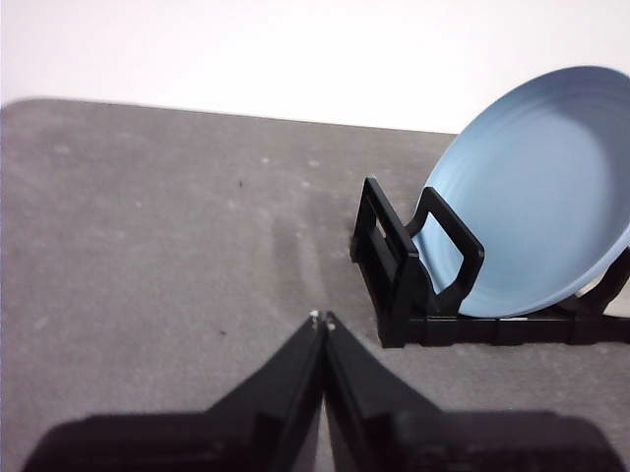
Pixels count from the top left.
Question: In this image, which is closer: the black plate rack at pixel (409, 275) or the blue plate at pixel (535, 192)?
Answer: black plate rack

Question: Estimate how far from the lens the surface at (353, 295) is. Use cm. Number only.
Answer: 35.9

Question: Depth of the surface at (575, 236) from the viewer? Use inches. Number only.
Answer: 11.7

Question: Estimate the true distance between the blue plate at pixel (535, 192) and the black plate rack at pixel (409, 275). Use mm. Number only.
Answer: 136

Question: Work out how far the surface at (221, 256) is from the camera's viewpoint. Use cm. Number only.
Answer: 38.1

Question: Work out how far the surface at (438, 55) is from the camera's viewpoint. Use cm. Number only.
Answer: 74.0

